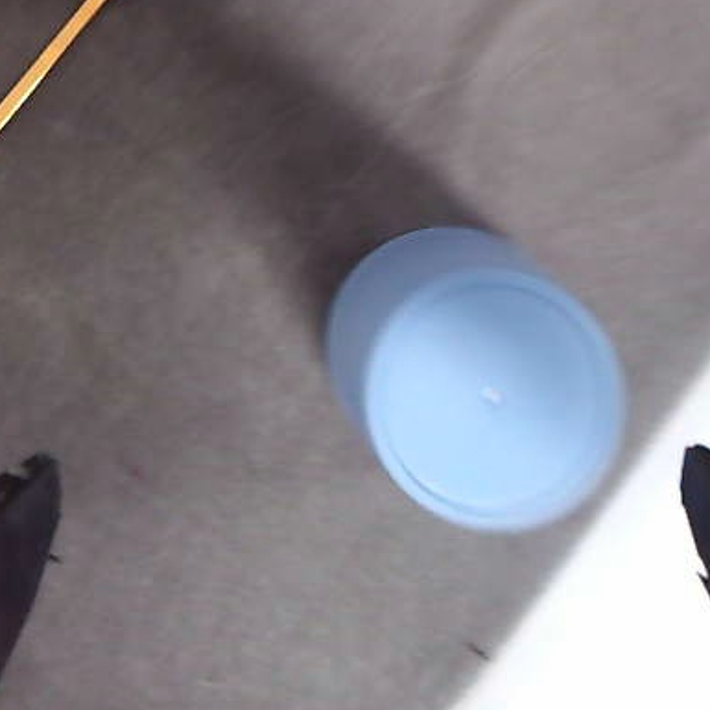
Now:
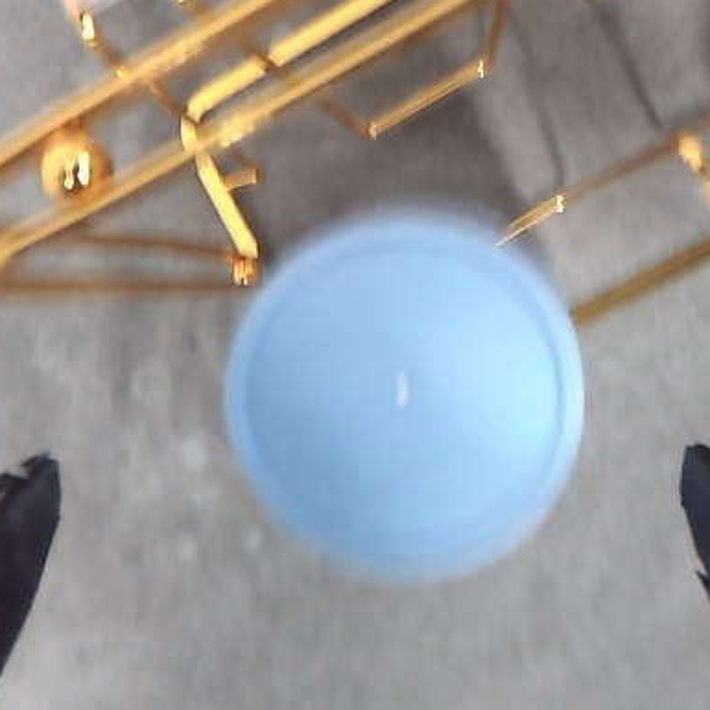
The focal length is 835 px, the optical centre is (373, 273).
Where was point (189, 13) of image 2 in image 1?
out of view
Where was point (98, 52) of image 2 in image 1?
out of view
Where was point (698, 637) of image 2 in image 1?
[224, 314]
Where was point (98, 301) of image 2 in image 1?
out of view
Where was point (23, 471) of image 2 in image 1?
on the gripper
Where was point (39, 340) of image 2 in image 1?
out of view
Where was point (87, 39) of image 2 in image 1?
out of view
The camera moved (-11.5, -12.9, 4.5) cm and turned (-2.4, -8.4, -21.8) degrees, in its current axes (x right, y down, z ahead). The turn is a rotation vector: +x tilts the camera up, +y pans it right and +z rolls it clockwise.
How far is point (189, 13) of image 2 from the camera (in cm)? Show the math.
In image 1: out of view, so can't triangulate
Depth by eye ≈ 29.3 cm
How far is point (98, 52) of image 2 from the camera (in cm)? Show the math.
In image 1: out of view, so can't triangulate
Depth by eye ≈ 29.4 cm
